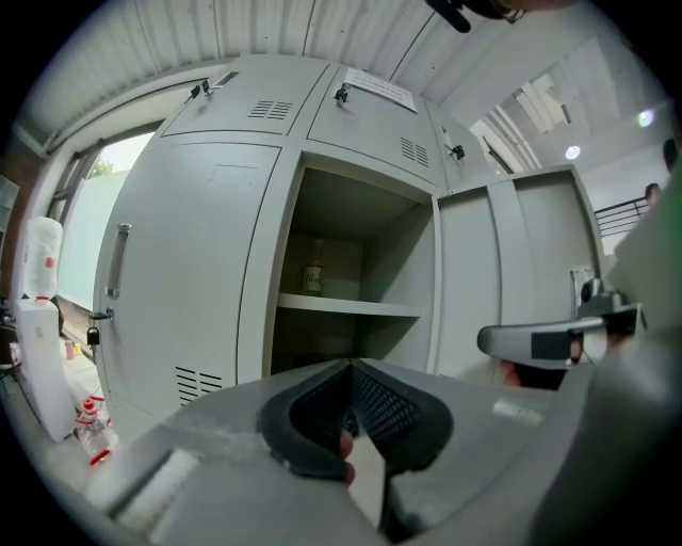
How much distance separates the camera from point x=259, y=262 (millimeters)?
Estimated at 170 millimeters.

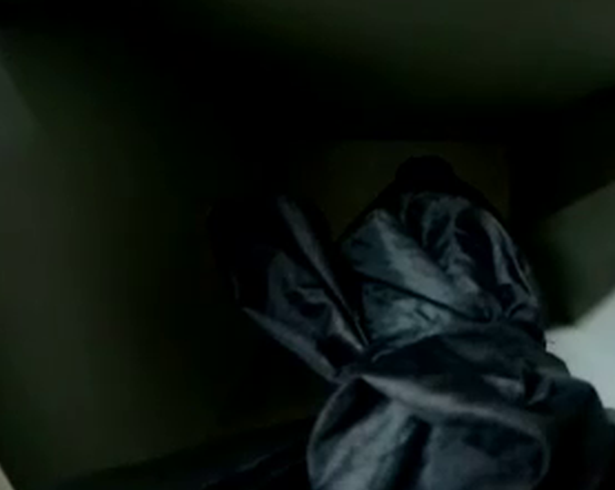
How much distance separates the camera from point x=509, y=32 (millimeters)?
Estimated at 118 millimeters.

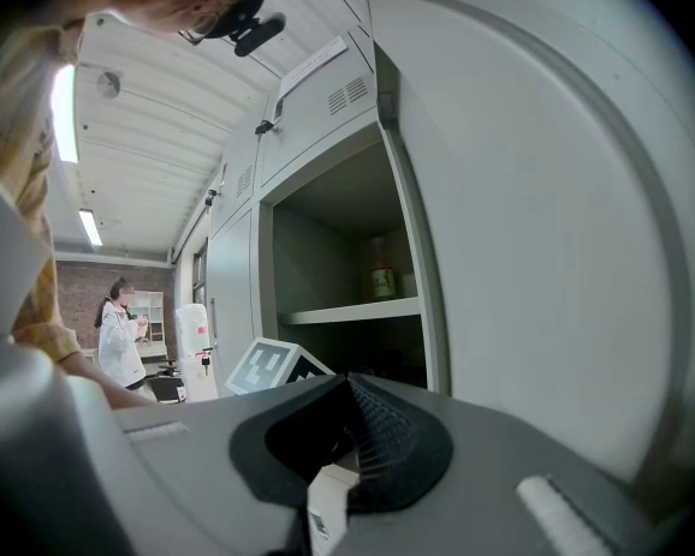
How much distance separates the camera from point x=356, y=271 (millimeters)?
Estimated at 575 millimeters.

